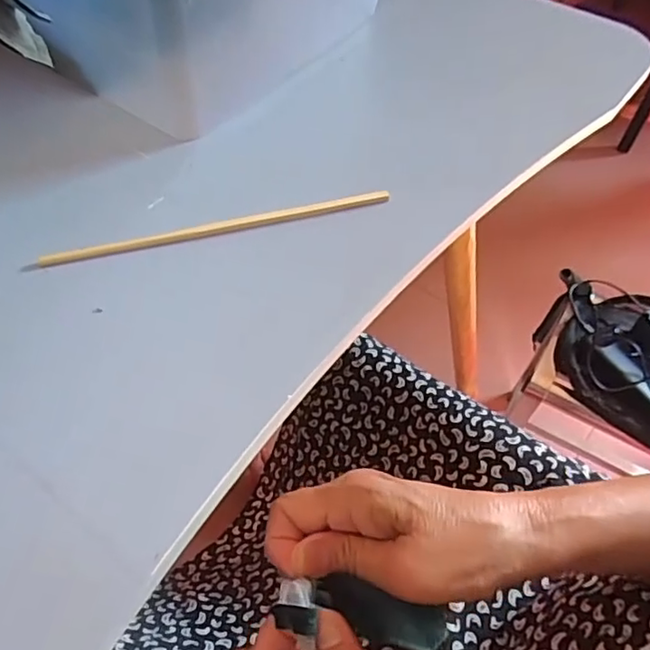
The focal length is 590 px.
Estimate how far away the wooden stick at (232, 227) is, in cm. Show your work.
Opposite edges: (31, 266), (390, 195)
Physical size ~ 23.5 cm
Size in the image = sqrt((390 - 31)**2 + (266 - 195)**2) = 366 px
Depth = focal length * physical size / size in the image = 590 * 23.5 / 366 = 37.9 cm
